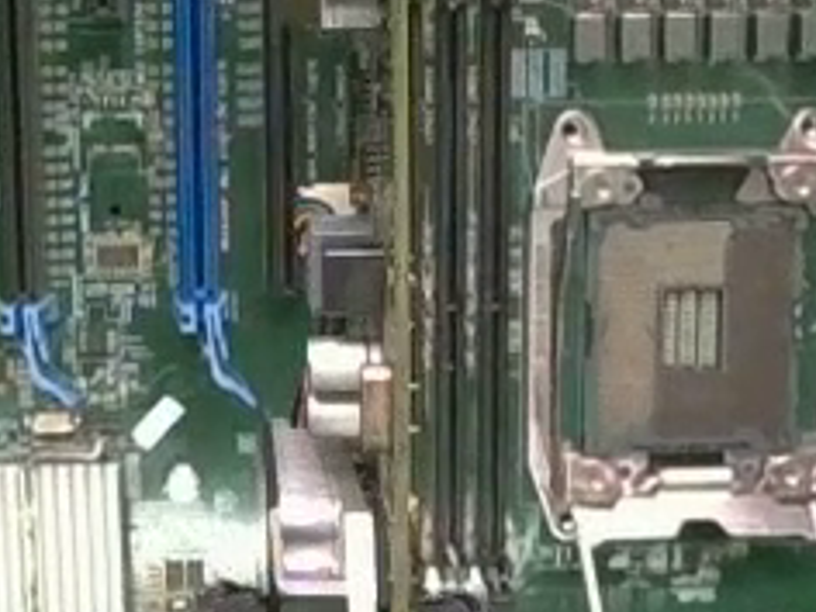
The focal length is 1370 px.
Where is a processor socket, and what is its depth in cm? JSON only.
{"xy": [686, 292], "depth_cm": 32.3}
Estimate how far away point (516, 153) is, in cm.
31.9
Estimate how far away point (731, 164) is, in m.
0.318
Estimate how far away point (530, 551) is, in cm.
33.0
